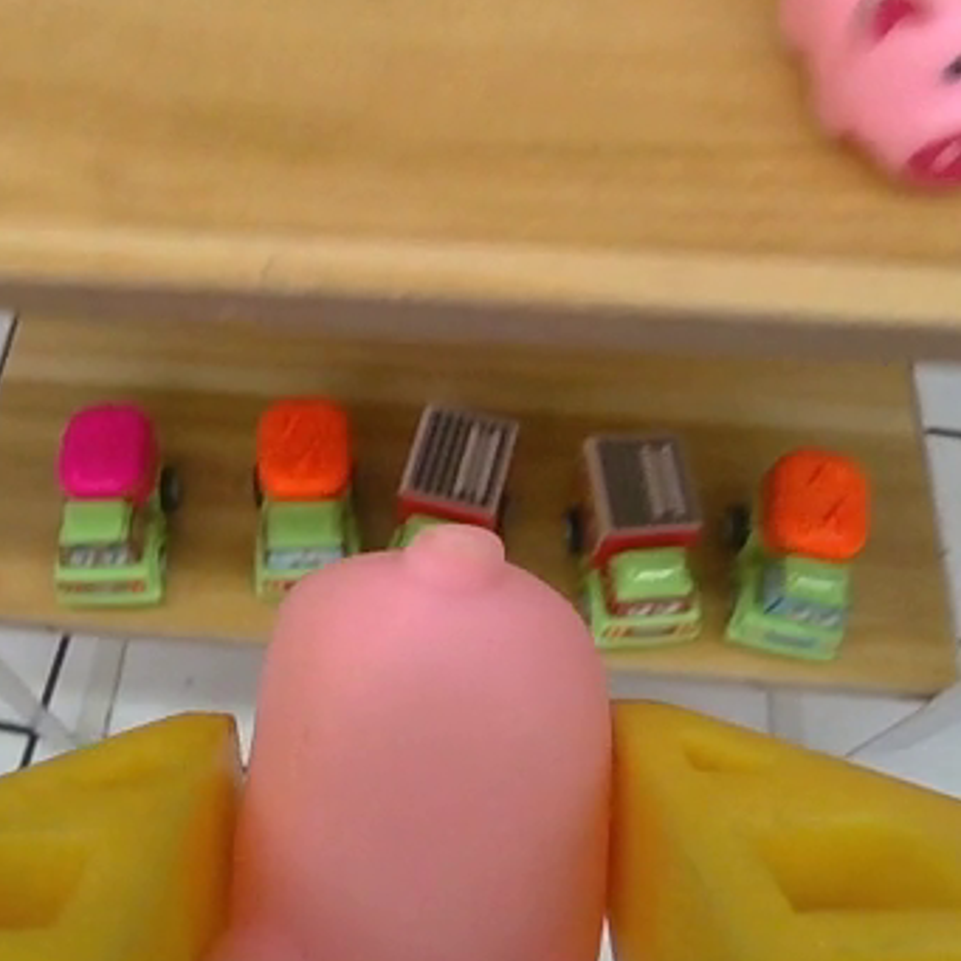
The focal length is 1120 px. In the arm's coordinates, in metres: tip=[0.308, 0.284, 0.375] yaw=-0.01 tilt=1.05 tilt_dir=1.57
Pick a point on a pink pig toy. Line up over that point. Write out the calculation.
Pink pig toy: at (421, 751)
Going straight down, the gripper lands at: (415, 766)
Gap right in the picture: about 0.001 m
Gap up in the picture: about -0.003 m
Picture right, in the arm's axes = (cos(yaw), sin(yaw)) = (cos(-0.01), sin(-0.01)) = (1.000, -0.010)
Picture up, in the arm's axes = (-sin(yaw), cos(yaw)) = (0.010, 1.000)
Move = gap right * picture right + gap up * picture up = 0.001 * (1.000, -0.010) + (-0.003) * (0.010, 1.000) = (0.001, -0.003) m
New position = tip + move = (0.308, 0.284) + (0.001, -0.003) = (0.309, 0.281) m
Distance to move = sqrt(0.001^2 + (-0.003)^2) = 0.003 m
Lined up before moving (within 0.02 m)? 0.003 < 0.02, so yes
